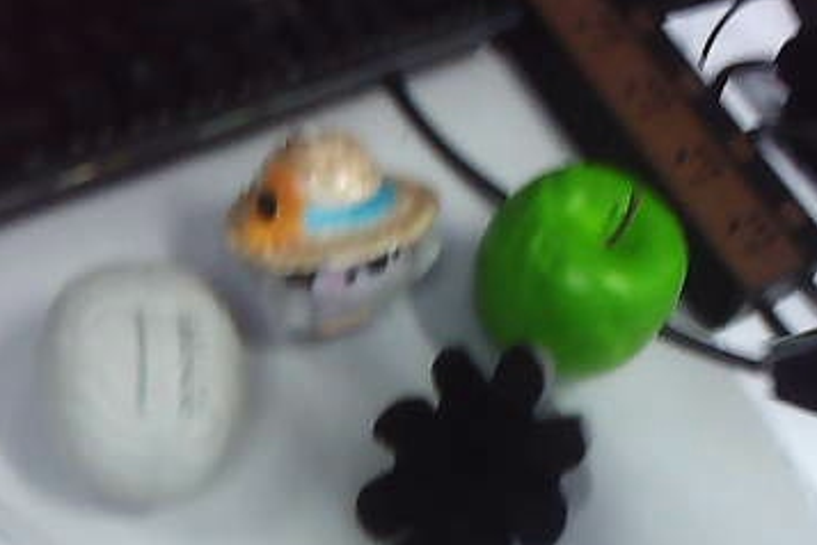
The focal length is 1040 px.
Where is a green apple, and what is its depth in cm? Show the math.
Position in the image: (584, 253)
Edge pixels: (490, 227), (672, 308)
Apparent size = √((672 - 490)² + (308 - 227)²) = 199 px
Physical size ≈ 7.5 cm
Depth = focal length · physical size / apparent size = 1040 · 7.5 / 199 = 39.2 cm
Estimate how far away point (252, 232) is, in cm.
34.7
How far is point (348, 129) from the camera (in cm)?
44.6
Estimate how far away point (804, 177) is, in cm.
58.8
